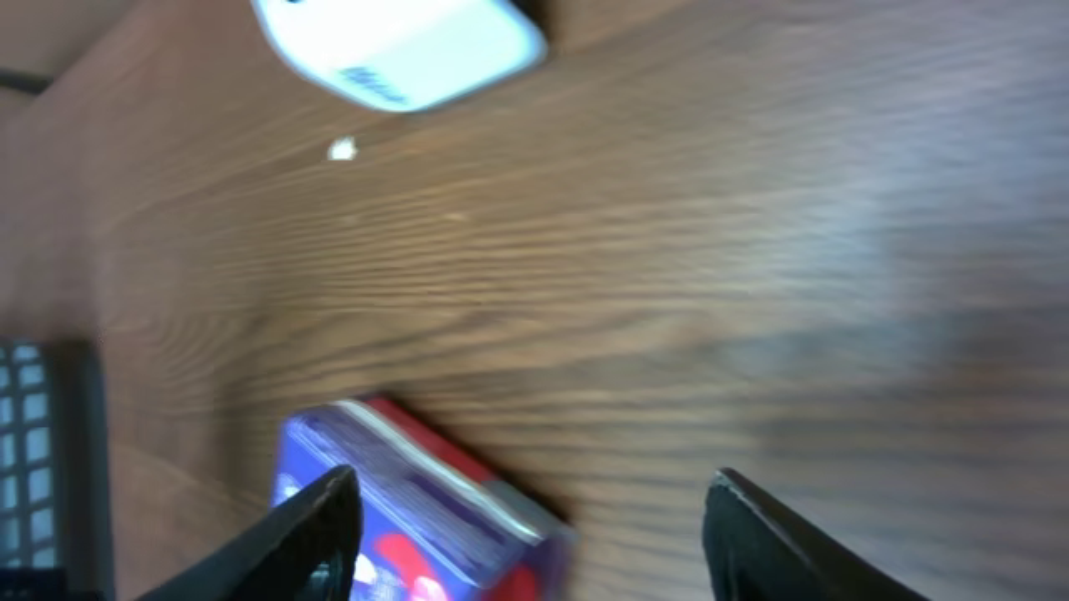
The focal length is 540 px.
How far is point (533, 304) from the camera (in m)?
0.213
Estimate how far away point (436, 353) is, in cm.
24.6
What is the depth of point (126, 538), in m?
0.504
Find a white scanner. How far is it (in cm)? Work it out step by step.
Pixel: (398, 52)
Opposite edges: (281, 55), (543, 55)
Span in the image = 543 - 281 = 262 px
True span ≈ 10.0 cm
Depth = focal length * true span / span in the image = 540 * 10.0 / 262 = 20.6 cm
